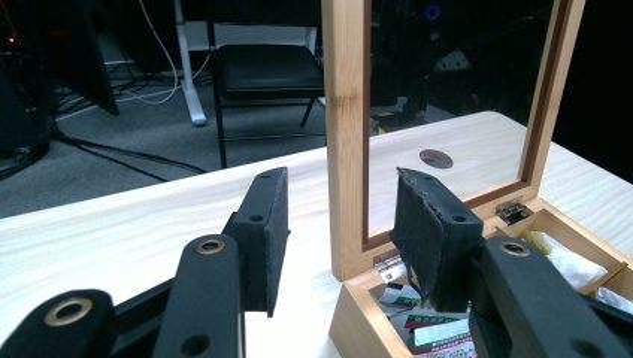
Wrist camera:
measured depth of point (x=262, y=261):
7.7 cm
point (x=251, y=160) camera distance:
148.0 cm
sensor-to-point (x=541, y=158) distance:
29.6 cm
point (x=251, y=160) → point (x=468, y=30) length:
132.8 cm
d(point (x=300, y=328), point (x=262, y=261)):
21.5 cm
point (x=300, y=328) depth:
26.5 cm
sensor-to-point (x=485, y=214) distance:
27.9 cm
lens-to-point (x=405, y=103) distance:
20.6 cm
